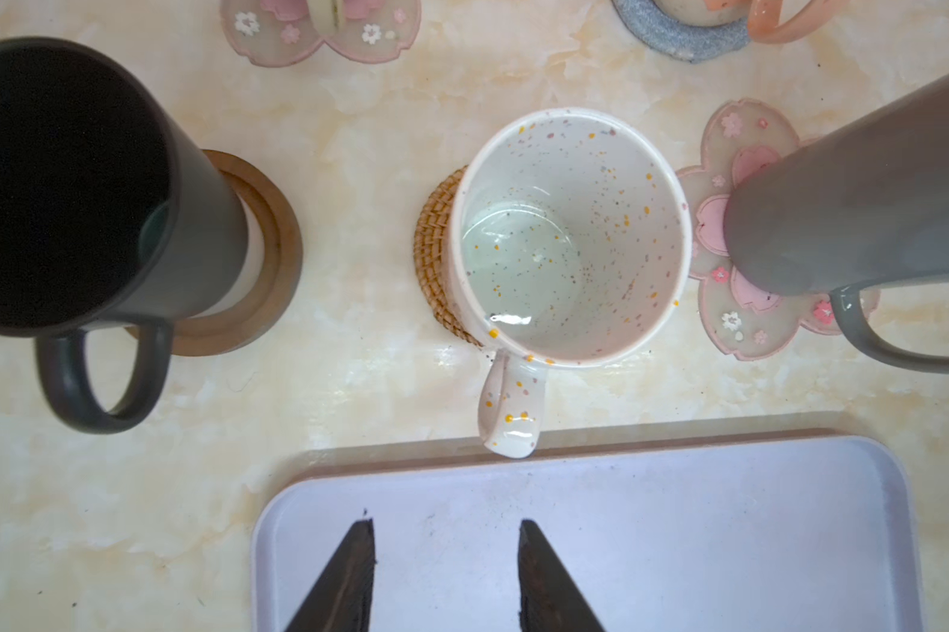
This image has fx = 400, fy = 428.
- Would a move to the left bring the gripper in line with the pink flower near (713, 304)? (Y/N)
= N
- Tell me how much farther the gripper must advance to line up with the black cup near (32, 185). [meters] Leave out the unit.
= 0.106
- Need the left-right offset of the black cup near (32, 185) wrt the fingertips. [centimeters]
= left by 16.3
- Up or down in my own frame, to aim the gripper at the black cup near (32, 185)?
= up
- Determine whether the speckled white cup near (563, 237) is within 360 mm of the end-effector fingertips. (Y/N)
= Y
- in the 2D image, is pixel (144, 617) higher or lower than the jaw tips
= lower
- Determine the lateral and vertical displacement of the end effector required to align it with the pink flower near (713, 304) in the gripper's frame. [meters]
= right by 0.172, down by 0.024
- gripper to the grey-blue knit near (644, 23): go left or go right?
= right
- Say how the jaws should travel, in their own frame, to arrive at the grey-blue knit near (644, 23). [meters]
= right by 0.132, up by 0.124, forward by 0.243
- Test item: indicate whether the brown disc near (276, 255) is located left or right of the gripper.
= left
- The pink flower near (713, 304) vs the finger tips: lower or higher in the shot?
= higher
